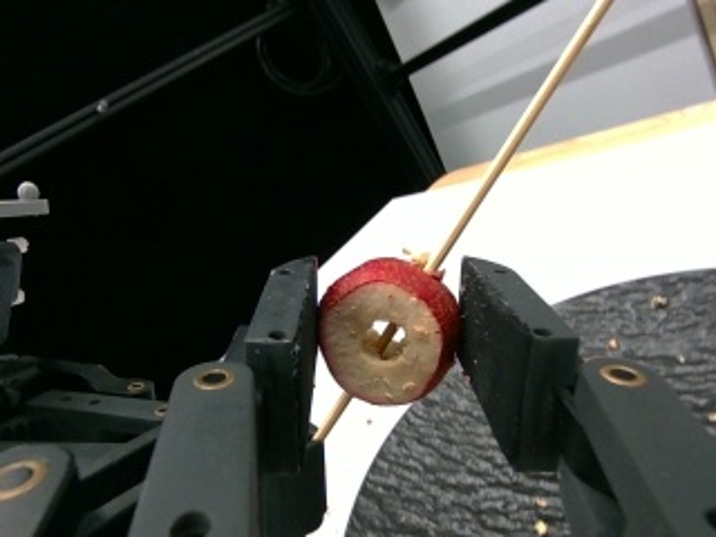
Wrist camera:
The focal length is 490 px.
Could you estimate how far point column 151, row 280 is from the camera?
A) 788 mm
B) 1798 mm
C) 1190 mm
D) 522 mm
C

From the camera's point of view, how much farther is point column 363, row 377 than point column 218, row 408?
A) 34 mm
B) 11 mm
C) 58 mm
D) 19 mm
A

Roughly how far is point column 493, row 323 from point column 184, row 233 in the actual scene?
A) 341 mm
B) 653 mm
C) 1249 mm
C

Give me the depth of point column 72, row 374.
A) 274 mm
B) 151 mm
B

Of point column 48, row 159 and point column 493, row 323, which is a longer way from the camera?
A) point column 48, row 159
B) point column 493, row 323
A

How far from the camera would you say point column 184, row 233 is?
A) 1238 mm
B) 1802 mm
A

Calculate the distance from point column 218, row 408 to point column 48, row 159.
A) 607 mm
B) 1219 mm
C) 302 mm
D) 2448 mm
B

